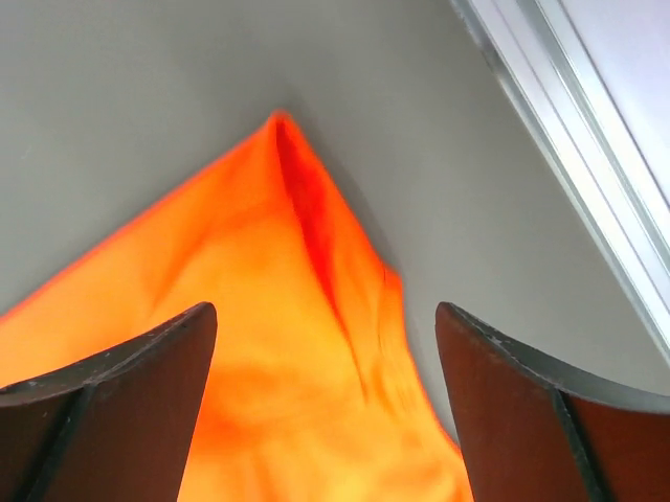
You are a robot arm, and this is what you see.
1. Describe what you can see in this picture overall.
A bright orange piece of fabric with a few folds lies on a plain grey surface. Two dark gripper fingers reach in from the bottom of the view, and a silvery metal strip runs diagonally across the upper right corner. The picture is rather blurry.
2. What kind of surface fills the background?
It is a plain, smooth grey surface.
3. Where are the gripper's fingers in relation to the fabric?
The two fingers are over the fabric, with part of it showing in the gap between them.
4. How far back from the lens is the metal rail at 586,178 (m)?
0.211 metres
